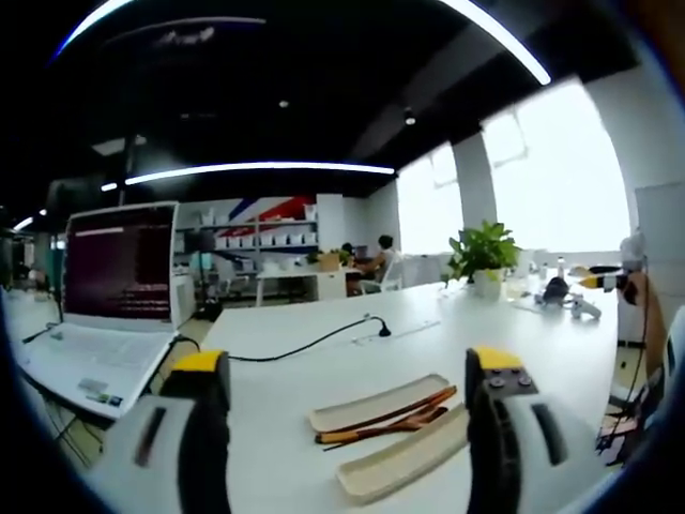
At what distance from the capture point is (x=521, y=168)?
184.8 centimetres

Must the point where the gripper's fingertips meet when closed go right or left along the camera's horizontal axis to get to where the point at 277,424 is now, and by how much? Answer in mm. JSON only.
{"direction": "left", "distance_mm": 104}

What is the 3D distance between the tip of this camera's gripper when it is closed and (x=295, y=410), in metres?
0.267

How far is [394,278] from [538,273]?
74.09 inches

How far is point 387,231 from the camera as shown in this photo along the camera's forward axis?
15.643ft

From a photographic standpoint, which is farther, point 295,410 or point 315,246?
point 315,246

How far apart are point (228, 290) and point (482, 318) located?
4072 mm

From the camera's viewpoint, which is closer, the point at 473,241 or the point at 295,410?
the point at 295,410

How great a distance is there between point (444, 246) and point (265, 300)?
10.991 feet

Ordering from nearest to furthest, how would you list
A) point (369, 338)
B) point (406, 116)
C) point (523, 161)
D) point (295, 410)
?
point (295, 410) < point (369, 338) < point (523, 161) < point (406, 116)

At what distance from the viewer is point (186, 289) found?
2892mm

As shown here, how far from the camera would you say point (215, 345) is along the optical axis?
1.698 ft

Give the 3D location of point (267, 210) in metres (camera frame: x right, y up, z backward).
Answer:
(-1.932, 0.978, -4.860)

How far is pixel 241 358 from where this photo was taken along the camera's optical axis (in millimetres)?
445

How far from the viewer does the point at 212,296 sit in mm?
3552

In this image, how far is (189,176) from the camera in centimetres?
365.8

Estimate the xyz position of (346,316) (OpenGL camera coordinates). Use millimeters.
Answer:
(-17, -245, -840)

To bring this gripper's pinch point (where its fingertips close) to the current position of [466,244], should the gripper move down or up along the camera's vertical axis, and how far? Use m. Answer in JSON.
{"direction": "up", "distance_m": 0.089}

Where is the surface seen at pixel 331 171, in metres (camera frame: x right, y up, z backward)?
(-0.426, 1.777, -4.688)

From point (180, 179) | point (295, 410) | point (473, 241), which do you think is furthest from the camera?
point (180, 179)

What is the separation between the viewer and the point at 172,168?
9.566ft

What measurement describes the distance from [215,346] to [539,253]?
252.9 centimetres

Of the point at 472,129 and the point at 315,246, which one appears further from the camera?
the point at 315,246

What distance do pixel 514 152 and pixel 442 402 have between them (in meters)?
2.768

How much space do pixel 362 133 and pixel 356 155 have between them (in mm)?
785

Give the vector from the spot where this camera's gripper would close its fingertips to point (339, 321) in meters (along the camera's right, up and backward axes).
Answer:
(-0.036, -0.197, -0.652)

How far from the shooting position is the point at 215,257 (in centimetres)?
430.1
